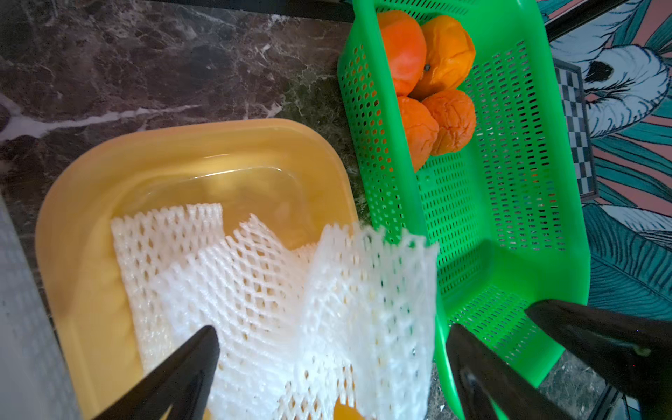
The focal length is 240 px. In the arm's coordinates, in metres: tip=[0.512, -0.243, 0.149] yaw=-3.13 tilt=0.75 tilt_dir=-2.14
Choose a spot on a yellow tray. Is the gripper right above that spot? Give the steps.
Yellow tray: at (264, 167)
Going straight down, the gripper lands at: (265, 284)
Error right in the image ≈ -0.006 m
Error up in the image ≈ 0.095 m
Image right, in the arm's axes = (cos(yaw), sin(yaw)) = (cos(-3.13), sin(-3.13)) = (-1.000, -0.012)
Image up, in the arm's axes = (-sin(yaw), cos(yaw)) = (0.012, -1.000)
Move = error right × image right + error up × image up = -0.006 × (-1.000, -0.012) + 0.095 × (0.012, -1.000) = (0.007, -0.095) m
Target = tip + move = (0.512, -0.243) + (0.007, -0.095) = (0.519, -0.338) m
Length of the move = √(0.007² + (-0.095)²) = 0.095 m
Lined up (within 0.02 m)? 0.095 ≥ 0.02, so no
